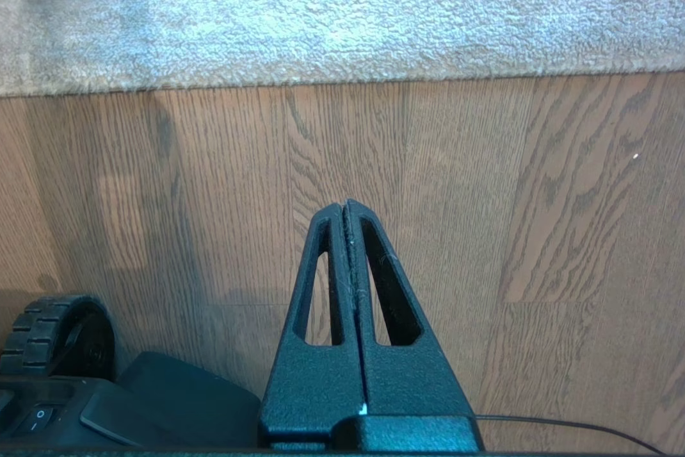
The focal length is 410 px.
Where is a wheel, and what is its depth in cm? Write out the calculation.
Location: (59, 343)
Opposite edges: (10, 333), (113, 338)
Apparent size = sqrt((113 - 10)^2 + (338 - 333)^2) = 103 px
Actual size: about 11.8 cm
Depth = focal length * actual size / apparent size = 410 * 11.8 / 103 = 47.0 cm
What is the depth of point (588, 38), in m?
0.385
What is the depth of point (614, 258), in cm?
48.8
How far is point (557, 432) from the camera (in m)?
0.605
